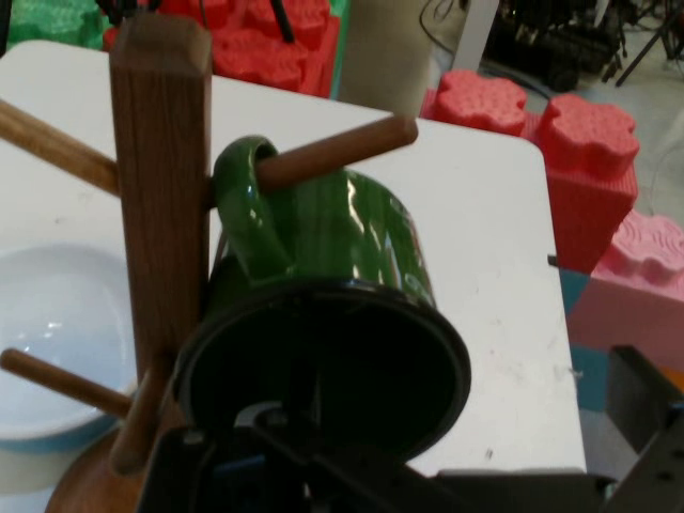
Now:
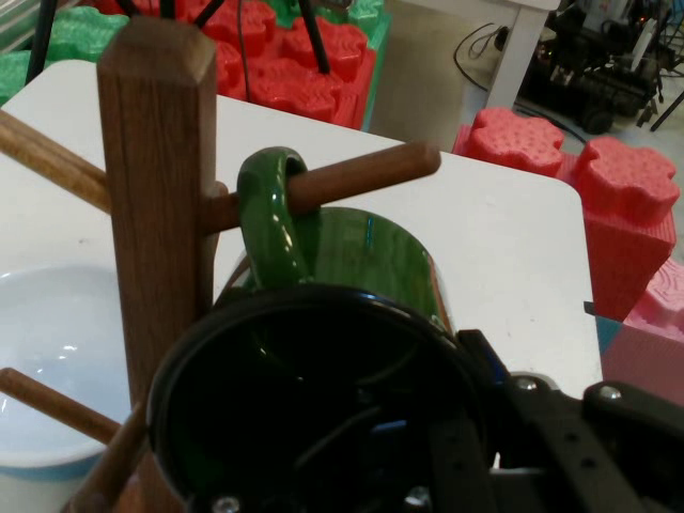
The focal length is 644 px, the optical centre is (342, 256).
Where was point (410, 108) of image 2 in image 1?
[378, 73]
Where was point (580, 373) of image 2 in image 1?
[546, 328]
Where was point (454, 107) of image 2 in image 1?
[422, 70]
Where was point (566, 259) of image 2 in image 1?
[531, 215]
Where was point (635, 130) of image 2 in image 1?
[600, 87]
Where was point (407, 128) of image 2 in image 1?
[374, 94]
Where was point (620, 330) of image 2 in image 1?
[587, 283]
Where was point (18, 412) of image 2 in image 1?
[11, 389]
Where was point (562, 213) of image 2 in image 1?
[526, 171]
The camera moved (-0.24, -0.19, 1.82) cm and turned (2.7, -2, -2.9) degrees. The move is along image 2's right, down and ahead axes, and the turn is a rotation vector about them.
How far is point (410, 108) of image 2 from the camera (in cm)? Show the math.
Same point in image 1: (378, 73)
Lens distortion: small
Corrected for the turn = (378, 73) rotated by (-2.7, 2, 2.9) degrees = (408, 108)
Parallax in x = 408 − 410 = -2 px, too small to triangulate
Estimated depth ≈ 191.7 cm
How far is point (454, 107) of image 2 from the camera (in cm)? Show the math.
Same point in image 1: (422, 70)
Lens distortion: small
Corrected for the turn = (422, 70) rotated by (-2.7, 2, 2.9) degrees = (452, 106)
Parallax in x = 452 − 454 = -2 px, too small to triangulate
Estimated depth ≈ 195.4 cm
